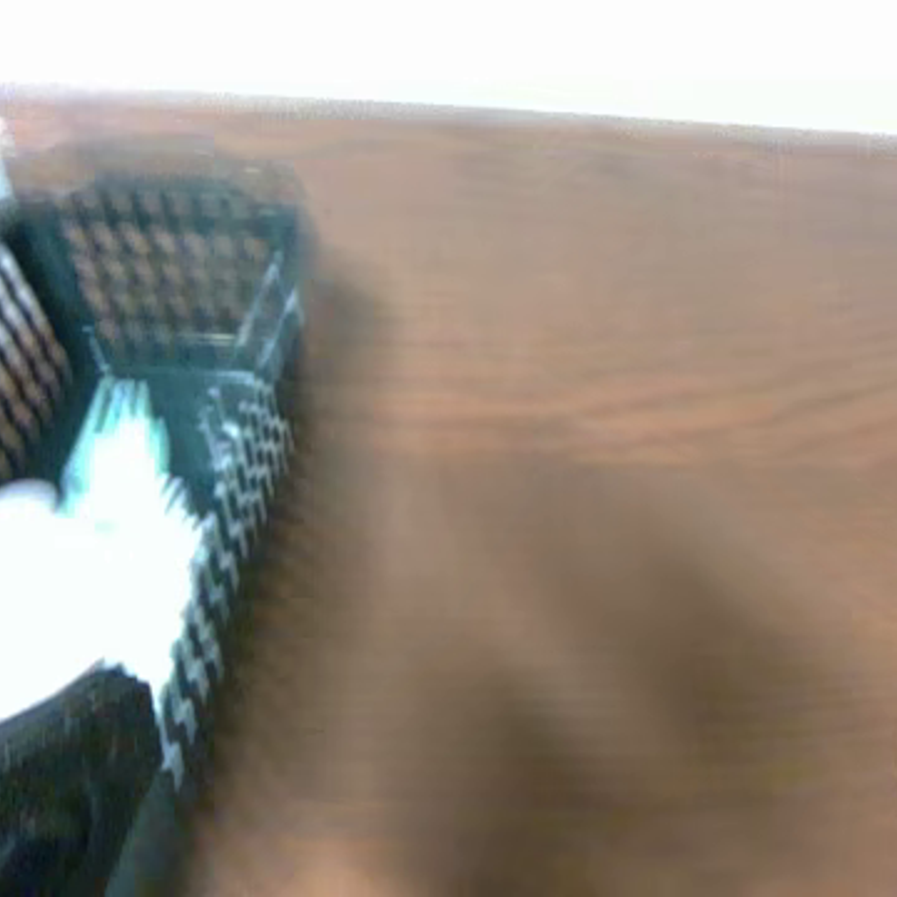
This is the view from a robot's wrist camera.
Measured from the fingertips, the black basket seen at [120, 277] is 0.320 m away.
